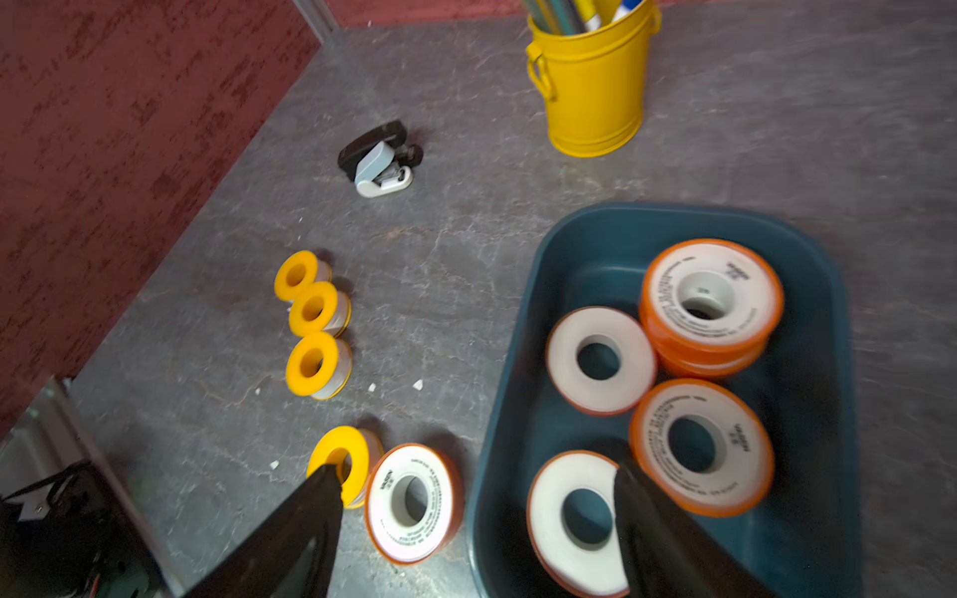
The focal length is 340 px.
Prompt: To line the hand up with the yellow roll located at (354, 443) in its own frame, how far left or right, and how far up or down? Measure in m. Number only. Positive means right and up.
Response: [-0.098, -0.137]

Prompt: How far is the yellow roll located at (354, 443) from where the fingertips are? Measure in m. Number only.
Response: 0.214

